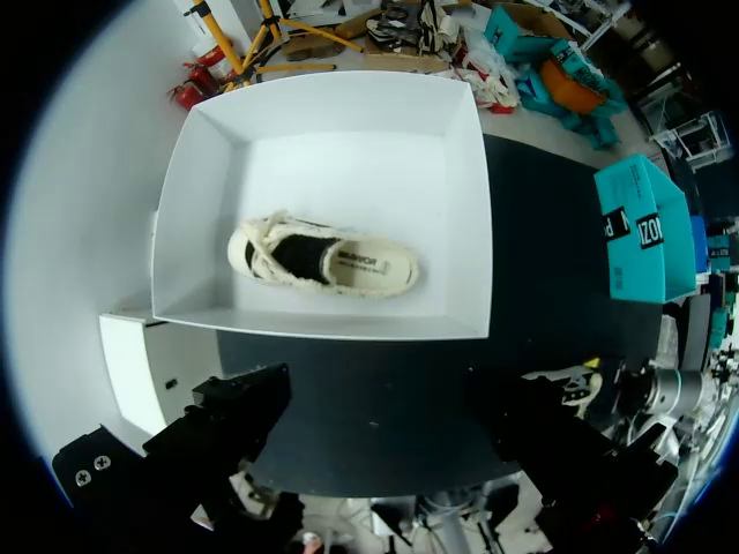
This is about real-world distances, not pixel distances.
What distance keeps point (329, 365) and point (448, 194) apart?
0.31 m

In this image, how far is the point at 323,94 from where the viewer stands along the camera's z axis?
240mm

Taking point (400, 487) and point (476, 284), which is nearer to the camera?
point (476, 284)

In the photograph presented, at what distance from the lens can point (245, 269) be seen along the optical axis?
29.4 centimetres

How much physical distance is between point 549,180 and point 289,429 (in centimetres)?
65.2

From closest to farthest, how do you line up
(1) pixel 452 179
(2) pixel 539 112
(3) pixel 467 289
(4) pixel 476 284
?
(4) pixel 476 284 < (3) pixel 467 289 < (1) pixel 452 179 < (2) pixel 539 112

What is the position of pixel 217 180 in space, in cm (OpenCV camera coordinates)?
(-26.5, -17.2, 31.6)

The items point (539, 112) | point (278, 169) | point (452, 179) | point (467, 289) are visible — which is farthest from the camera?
point (539, 112)

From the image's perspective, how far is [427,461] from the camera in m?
0.35

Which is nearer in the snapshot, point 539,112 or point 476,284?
point 476,284

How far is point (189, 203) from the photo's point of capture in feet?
0.85

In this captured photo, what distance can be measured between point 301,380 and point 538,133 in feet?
6.02

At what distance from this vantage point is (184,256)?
262 millimetres

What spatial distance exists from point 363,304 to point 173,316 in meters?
0.26

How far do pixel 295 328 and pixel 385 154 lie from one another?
0.935 ft

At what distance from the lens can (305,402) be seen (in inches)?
13.53

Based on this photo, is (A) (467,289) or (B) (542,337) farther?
(B) (542,337)

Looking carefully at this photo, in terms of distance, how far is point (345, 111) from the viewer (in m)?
0.28

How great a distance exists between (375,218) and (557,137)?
68.93 inches

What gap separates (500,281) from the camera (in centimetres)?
34.7

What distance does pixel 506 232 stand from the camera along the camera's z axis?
1.137 feet

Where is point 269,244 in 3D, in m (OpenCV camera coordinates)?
(-0.129, -0.048, 0.272)

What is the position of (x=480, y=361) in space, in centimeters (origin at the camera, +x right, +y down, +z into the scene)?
(16.4, 12.3, 34.7)
